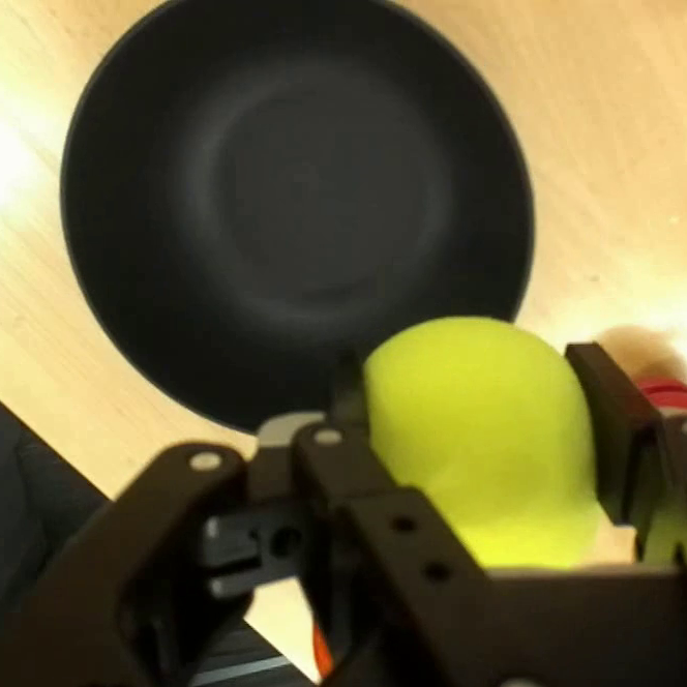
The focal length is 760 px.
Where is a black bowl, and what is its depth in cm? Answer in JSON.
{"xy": [298, 189], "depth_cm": 32.5}
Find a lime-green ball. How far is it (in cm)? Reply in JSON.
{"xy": [478, 412], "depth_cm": 14.1}
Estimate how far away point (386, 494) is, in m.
0.099
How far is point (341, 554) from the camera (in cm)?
9.9
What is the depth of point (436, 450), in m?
0.139
